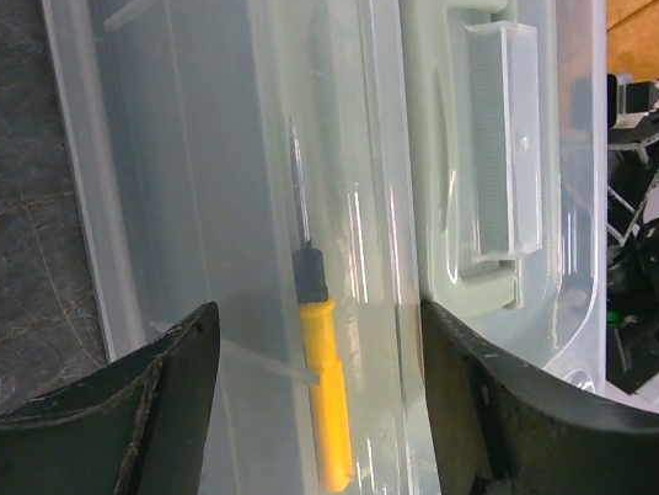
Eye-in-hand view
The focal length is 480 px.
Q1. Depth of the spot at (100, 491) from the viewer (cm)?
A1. 6.8 centimetres

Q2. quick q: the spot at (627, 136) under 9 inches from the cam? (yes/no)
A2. no

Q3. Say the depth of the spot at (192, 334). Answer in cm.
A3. 11.6 centimetres

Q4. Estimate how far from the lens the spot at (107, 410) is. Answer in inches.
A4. 2.9 inches

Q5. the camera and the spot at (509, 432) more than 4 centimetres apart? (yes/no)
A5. yes

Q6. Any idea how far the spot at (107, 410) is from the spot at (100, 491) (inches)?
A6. 0.4 inches

